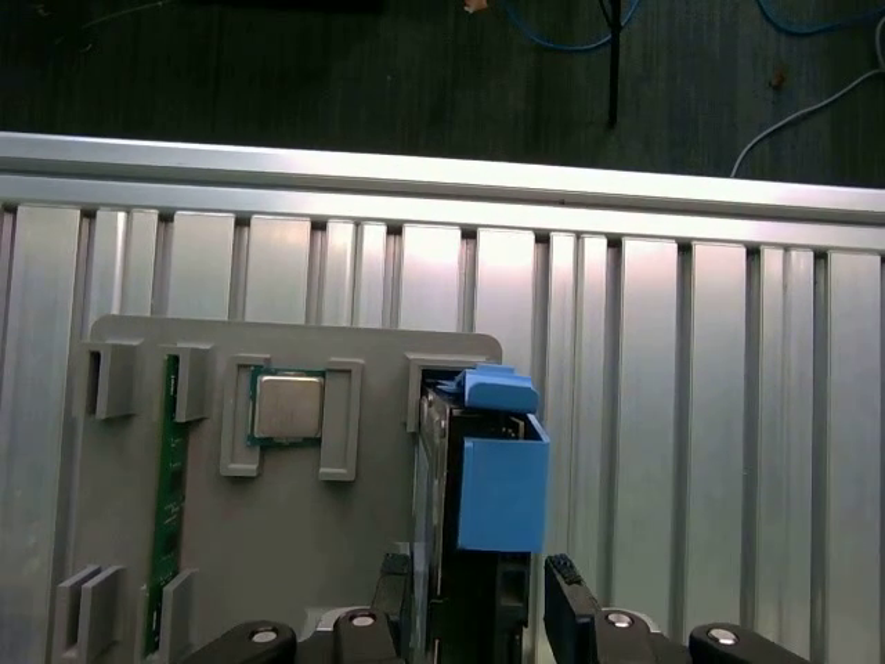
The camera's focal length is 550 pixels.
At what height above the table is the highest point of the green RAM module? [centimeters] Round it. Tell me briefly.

It reaches 3 cm.

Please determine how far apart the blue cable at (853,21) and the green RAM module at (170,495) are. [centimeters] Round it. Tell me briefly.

That's roughly 157 cm.

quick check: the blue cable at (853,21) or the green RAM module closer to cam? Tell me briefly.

The green RAM module is in front.

